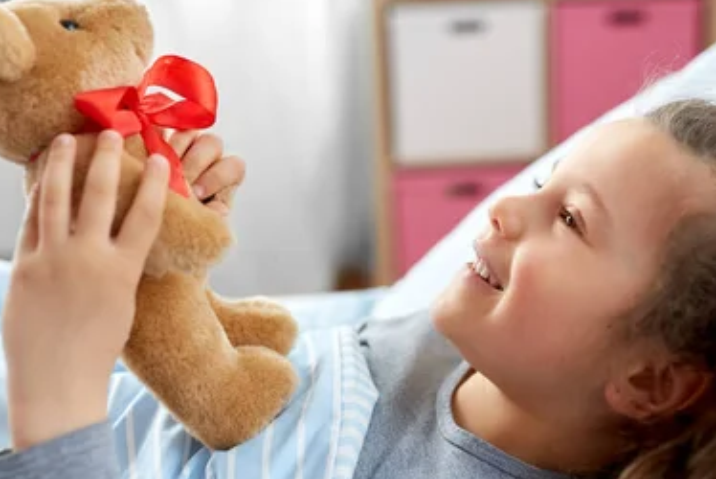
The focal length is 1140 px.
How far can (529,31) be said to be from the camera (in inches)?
90.6

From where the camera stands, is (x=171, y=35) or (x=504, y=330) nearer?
(x=504, y=330)

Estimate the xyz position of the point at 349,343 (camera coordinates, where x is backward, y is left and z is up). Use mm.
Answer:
(-989, 8, -90)

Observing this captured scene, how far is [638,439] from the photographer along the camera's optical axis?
847 mm

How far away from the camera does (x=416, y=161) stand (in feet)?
7.82

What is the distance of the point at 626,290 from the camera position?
0.82 m

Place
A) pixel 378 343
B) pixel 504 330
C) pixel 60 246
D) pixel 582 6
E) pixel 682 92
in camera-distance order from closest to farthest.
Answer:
pixel 60 246
pixel 504 330
pixel 378 343
pixel 682 92
pixel 582 6

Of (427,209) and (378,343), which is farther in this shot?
(427,209)

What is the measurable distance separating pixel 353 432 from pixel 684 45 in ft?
5.53

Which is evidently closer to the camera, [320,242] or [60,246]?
[60,246]

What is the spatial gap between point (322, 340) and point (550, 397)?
0.24 meters

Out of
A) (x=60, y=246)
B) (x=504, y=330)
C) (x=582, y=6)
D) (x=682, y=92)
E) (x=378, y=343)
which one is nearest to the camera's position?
(x=60, y=246)

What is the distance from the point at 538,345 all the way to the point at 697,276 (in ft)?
0.40

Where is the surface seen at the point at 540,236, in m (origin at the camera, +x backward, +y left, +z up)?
(-0.84, -0.13, 0.00)

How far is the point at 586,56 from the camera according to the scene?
2.32m

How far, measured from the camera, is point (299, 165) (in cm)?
254

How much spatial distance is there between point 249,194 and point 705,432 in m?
1.85

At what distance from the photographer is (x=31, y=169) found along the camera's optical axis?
2.34 feet

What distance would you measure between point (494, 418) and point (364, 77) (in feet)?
6.12

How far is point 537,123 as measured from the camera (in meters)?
2.35

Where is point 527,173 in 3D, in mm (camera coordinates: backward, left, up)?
(-1333, -197, 77)

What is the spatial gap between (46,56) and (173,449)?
1.14 ft

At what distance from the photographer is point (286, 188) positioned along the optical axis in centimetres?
256
